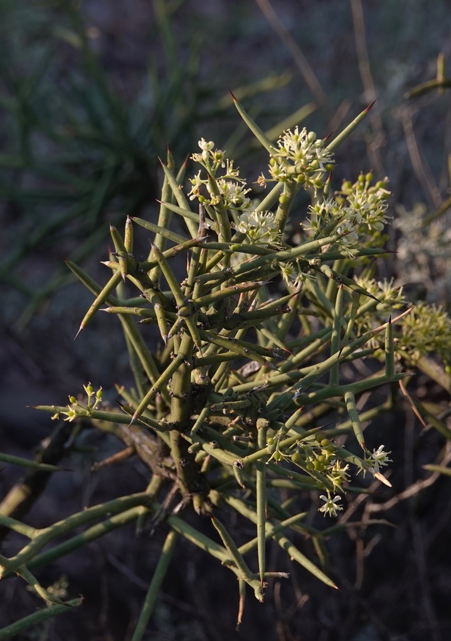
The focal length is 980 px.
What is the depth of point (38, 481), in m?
0.495
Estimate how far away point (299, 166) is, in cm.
34.5
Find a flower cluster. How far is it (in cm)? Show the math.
Pixel: (353, 213)
Opposite edges: (313, 233), (389, 192)
Span in the image = √((389 - 313)² + (233 - 192)²) = 86 px
Physical span ≈ 3.2 cm
Distance from the camera = focal length × physical span / span in the image = 980 × 3.2 / 86 = 36.5 cm
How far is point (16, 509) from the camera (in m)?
0.493
